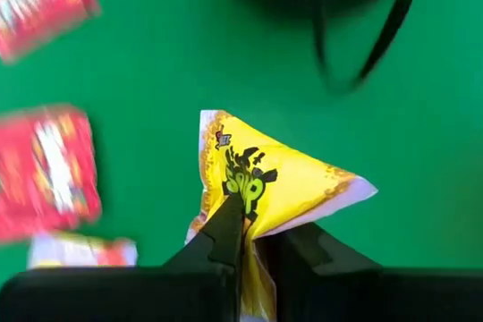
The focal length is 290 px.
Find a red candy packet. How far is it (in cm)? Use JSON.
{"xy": [36, 142], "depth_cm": 20.2}
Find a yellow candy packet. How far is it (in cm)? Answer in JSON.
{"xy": [294, 189], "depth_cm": 7.7}
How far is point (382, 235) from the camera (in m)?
0.226
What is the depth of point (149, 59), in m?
0.218
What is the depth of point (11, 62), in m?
0.210
